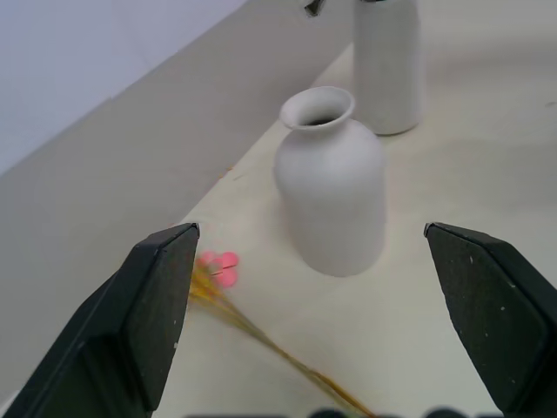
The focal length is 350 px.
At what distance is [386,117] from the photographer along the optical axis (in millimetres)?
369

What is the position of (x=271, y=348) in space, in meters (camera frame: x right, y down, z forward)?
(-0.005, 0.104, 0.260)

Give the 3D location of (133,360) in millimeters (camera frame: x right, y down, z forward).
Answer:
(-26, 27, 61)

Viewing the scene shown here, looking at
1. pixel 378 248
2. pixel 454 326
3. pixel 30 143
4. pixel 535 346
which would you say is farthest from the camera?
pixel 30 143

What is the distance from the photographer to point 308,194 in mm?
218

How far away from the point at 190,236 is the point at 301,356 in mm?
189

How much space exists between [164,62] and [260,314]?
651 millimetres

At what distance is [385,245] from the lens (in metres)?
0.297

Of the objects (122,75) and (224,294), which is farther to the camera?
(122,75)

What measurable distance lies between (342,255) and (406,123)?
0.197m

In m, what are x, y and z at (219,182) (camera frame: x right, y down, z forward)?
(-0.071, -0.035, 0.416)

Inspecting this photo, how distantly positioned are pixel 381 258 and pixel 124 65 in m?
0.633

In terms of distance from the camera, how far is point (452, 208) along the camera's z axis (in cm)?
30.3

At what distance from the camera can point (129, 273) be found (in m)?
0.068

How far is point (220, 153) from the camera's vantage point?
454mm

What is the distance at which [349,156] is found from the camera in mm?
213

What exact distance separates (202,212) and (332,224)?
7.70 inches

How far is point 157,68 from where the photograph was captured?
0.723 metres

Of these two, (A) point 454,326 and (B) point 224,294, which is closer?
(A) point 454,326

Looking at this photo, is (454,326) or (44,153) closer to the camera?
(454,326)

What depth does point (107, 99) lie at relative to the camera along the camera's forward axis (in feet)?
2.177

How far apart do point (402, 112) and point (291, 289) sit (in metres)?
0.224

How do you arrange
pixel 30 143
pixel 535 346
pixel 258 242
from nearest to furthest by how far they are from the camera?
pixel 535 346 → pixel 258 242 → pixel 30 143
